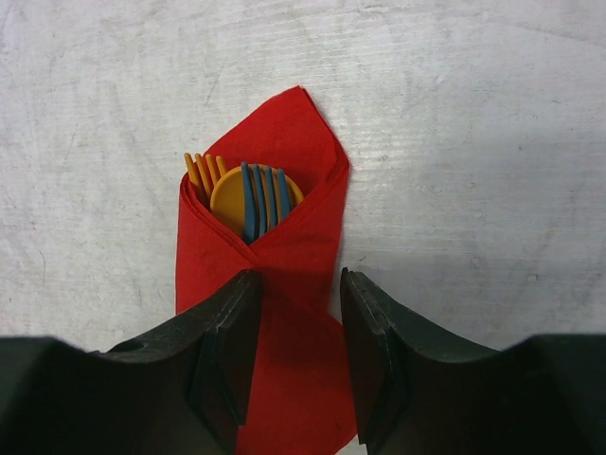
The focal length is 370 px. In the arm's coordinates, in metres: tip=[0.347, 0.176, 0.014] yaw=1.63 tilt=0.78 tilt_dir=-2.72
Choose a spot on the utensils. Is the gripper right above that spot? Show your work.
Utensils: at (248, 201)
Spot straight below the gripper: (293, 273)
Offset right in the picture ≈ -0.018 m
Offset up in the picture ≈ 0.028 m
Picture right, in the arm's axes = (cos(yaw), sin(yaw)) = (cos(1.63), sin(1.63)) = (-0.059, 0.998)
Picture up, in the arm's axes = (-sin(yaw), cos(yaw)) = (-0.998, -0.059)
Move = offset right × picture right + offset up × picture up = -0.018 × (-0.059, 0.998) + 0.028 × (-0.998, -0.059) = (-0.027, -0.020) m
Goal = tip + move = (0.347, 0.176) + (-0.027, -0.020) = (0.320, 0.156) m
Length of the move = √((-0.027)² + (-0.020)²) = 0.034 m
Lined up (within 0.02 m)? 0.034 ≥ 0.02, so no
